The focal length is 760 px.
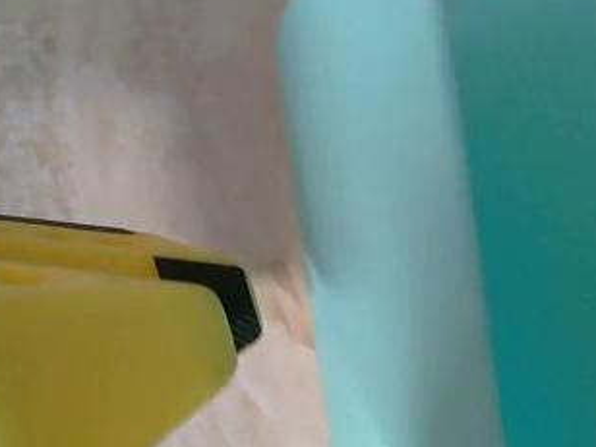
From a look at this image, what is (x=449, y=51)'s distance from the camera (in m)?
0.12

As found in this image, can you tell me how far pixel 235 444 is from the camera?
0.728 ft

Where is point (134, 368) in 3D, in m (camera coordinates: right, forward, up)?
(-0.022, 0.106, -0.020)

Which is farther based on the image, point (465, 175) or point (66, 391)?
point (465, 175)

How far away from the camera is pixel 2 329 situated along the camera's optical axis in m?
0.10

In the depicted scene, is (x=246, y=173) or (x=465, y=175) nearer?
(x=465, y=175)

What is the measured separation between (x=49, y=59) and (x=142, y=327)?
0.24m

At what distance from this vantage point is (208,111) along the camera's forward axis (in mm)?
203

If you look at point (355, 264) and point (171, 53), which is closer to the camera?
point (355, 264)

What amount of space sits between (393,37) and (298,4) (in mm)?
32

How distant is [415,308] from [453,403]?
1.9cm

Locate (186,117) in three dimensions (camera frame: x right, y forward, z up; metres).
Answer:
(-0.029, 0.216, 0.028)

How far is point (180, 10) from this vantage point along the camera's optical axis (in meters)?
0.21

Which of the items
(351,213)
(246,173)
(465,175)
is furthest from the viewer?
(246,173)

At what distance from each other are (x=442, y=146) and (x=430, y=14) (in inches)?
0.83

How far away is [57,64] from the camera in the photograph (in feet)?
1.03

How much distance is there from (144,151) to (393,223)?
127mm

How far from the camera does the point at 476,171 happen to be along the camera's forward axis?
0.12m

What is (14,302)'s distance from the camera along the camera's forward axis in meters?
0.10

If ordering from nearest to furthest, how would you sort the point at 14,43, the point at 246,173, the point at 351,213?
the point at 351,213
the point at 246,173
the point at 14,43

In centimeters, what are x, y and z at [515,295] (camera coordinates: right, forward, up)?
(3.4, 11.5, -1.1)

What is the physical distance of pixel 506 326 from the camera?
11.8 centimetres

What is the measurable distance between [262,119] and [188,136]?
0.142 feet
